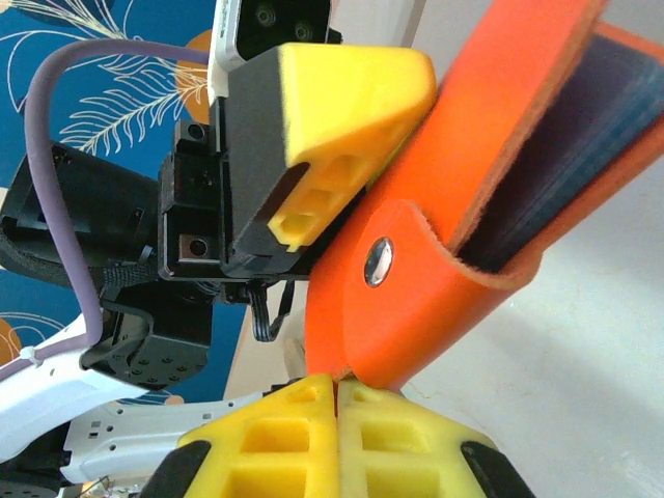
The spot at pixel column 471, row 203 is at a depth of 7 centimeters.
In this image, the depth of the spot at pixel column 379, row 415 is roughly 7 centimeters.
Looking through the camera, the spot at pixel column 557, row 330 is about 31 centimeters away.
